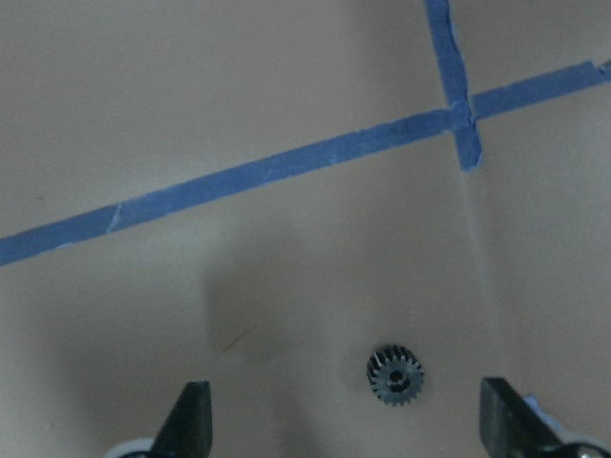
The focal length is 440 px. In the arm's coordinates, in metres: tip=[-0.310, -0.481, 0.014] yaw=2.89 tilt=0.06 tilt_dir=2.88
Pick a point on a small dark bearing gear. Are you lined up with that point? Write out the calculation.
Small dark bearing gear: at (395, 374)
Spot straight below the gripper: (334, 361)
Offset right in the image ≈ 0.024 m
Offset up in the image ≈ -0.005 m
Image right, in the arm's axes = (cos(yaw), sin(yaw)) = (cos(2.89), sin(2.89)) = (-0.969, 0.249)
Image up, in the arm's axes = (-sin(yaw), cos(yaw)) = (-0.249, -0.969)
Move = offset right × image right + offset up × image up = 0.024 × (-0.969, 0.249) + (-0.005) × (-0.249, -0.969) = (-0.022, 0.011) m
Goal = tip + move = (-0.310, -0.481) + (-0.022, 0.011) = (-0.332, -0.470) m
Distance to move = √((-0.022)² + 0.011²) = 0.025 m
Lined up (within 0.02 m)? 0.025 ≥ 0.02, so no
